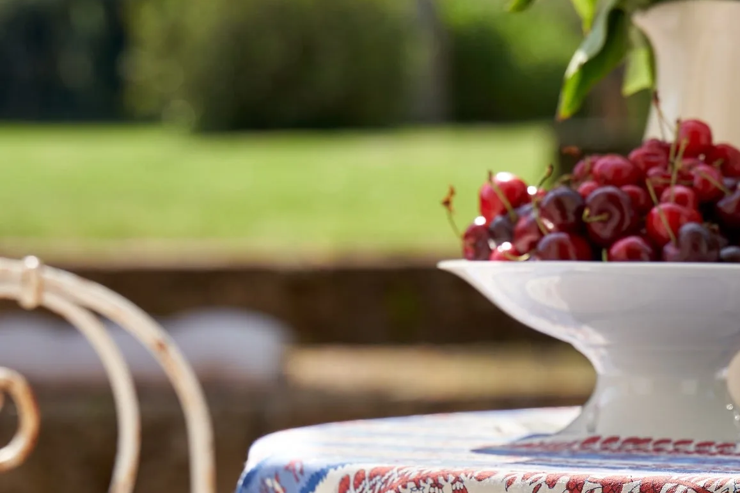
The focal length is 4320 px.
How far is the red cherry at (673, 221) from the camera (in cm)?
207.5
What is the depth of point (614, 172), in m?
2.10
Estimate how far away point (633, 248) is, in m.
2.07
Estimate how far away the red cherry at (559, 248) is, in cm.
207.8
